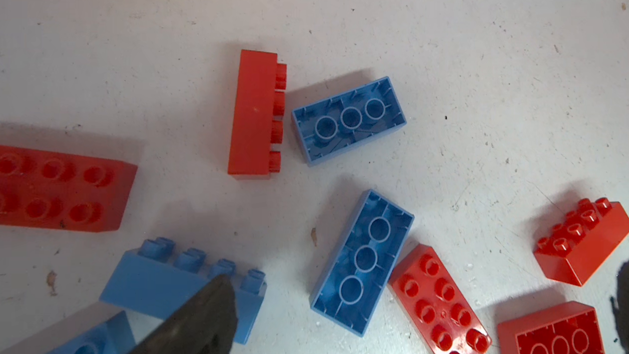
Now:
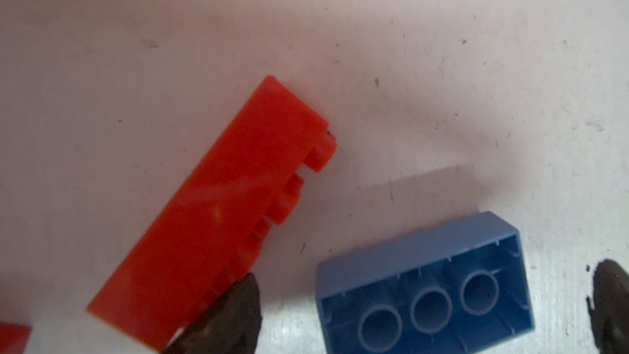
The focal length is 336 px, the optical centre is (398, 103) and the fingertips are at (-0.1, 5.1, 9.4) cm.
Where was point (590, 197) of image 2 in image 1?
[438, 81]
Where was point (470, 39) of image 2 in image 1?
[356, 8]
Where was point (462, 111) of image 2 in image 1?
[358, 42]
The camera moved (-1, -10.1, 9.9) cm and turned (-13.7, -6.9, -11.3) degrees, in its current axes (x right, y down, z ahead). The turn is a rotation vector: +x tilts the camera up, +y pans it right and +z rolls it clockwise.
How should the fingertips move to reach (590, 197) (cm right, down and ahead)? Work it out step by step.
In image 1: (438, 81)
Lens distortion: small
Corrected for the turn = (438, 81) rotated by (13.7, 6.9, 11.3) degrees = (495, 10)
Shift in y = 10 − 197 = -187 px
Pixels from centre = 10 − 103 = -93 px
Depth = (focal length × move down − pixels from centre × move ahead) ÷ shift = (336 × (-10.1) − (-93) × 9.9) ÷ (-187) = (-3393.6 − (-920.7)) ÷ (-187) = -2472.9 ÷ (-187) = 13.2 cm
Right of the camera ≈ 7.5 cm
Down from the camera ≈ 3.4 cm
Offset = (right, down, depth) − fingertips = (7.5, 3.4, 13.2) − (-0.1, 5.1, 9.4) = (7.6, -1.7, 3.8) cm
If I closed now, would that point be between the fingertips? no
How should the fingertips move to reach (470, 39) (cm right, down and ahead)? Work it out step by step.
In image 1: (356, 8)
Lens distortion: small
Corrected for the turn = (356, 8) rotated by (13.7, 6.9, 11.3) degrees = (424, -89)
Shift in y = -89 − 39 = -128 px
Pixels from centre = -89 − 103 = -192 px
Depth = (focal length × move down − pixels from centre × move ahead) ÷ shift = (336 × (-10.1) − (-192) × 9.9) ÷ (-128) = (-3393.6 − (-1900.8)) ÷ (-128) = -1492.8 ÷ (-128) = 11.7 cm
Right of the camera = (x − centre x) × depth ÷ focal length = (470 − 398) × 11.7 ÷ 336 = 2.5 cm
Down from the camera = (y − centre y) × depth ÷ focal length = (39 − 103) × 11.7 ÷ 336 = -2.2 cm
Offset = (right, down, depth) − fingertips = (2.5, -2.2, 11.7) − (-0.1, 5.1, 9.4) = (2.6, -7.3, 2.3) cm
If I closed now, would that point be between the fingertips? no
